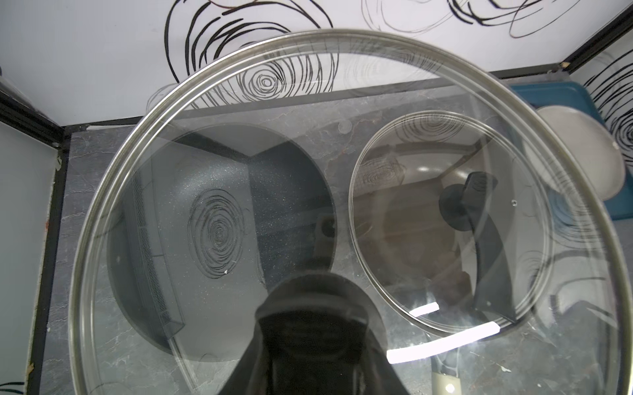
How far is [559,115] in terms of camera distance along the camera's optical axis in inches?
18.61

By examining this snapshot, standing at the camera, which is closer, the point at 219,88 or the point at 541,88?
the point at 219,88

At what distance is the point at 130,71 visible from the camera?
0.39m

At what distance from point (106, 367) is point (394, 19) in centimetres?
53.8

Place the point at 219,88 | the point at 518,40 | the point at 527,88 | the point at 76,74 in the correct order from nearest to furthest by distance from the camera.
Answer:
1. the point at 219,88
2. the point at 76,74
3. the point at 518,40
4. the point at 527,88

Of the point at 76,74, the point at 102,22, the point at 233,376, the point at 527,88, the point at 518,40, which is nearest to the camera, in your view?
the point at 233,376

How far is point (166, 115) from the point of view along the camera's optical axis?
136mm

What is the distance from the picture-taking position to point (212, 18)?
0.34 m

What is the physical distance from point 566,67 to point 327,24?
0.64 metres

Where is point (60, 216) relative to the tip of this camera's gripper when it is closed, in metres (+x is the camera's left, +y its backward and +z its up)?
(0.443, -0.289, 0.025)

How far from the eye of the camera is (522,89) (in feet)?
1.66

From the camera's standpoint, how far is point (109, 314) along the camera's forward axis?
0.404 ft

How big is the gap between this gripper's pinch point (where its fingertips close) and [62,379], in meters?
0.47

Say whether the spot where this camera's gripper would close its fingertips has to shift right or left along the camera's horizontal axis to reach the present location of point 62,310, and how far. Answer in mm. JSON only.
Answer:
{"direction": "left", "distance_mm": 392}

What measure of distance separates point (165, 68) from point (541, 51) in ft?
2.67

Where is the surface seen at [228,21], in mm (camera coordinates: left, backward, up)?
(136, -350, 265)

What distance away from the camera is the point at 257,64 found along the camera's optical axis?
0.14 meters

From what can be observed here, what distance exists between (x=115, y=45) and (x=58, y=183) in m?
0.27

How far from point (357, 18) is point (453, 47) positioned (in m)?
0.23

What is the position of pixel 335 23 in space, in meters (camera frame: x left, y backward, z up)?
(-0.036, -0.382, 0.287)

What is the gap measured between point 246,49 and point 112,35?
1.190ft

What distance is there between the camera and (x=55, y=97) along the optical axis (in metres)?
0.40

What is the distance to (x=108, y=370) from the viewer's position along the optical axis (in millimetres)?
118

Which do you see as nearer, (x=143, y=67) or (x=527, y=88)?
(x=143, y=67)

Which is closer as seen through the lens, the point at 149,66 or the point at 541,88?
the point at 149,66

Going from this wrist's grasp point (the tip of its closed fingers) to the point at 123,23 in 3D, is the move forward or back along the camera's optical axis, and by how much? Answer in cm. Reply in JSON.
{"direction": "forward", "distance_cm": 22.9}

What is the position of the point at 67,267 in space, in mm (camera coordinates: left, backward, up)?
(404, -360, -103)
